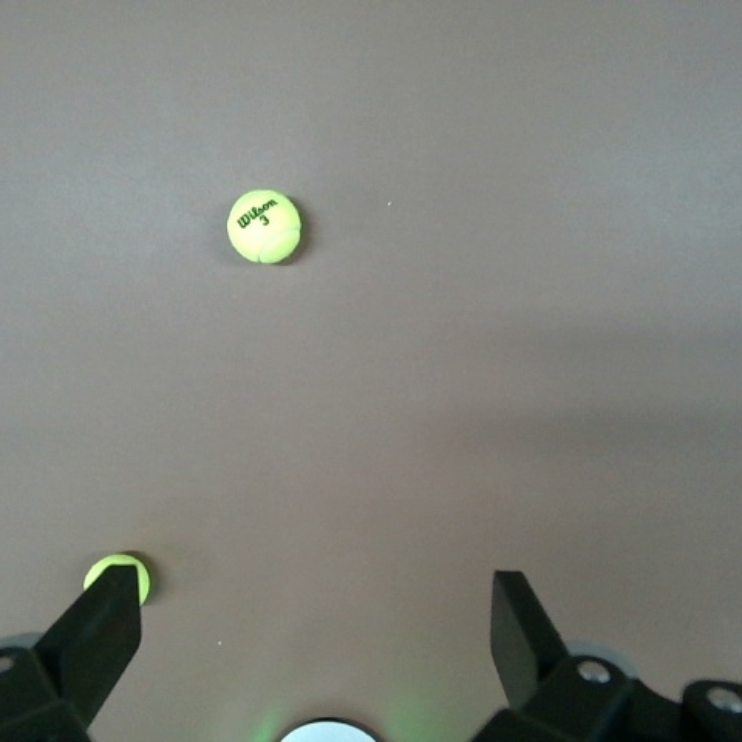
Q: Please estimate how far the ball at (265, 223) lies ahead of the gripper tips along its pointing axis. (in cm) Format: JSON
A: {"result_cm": 39.9}
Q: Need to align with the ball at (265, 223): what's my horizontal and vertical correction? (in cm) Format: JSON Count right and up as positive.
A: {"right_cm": -7.2, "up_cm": 16.9}
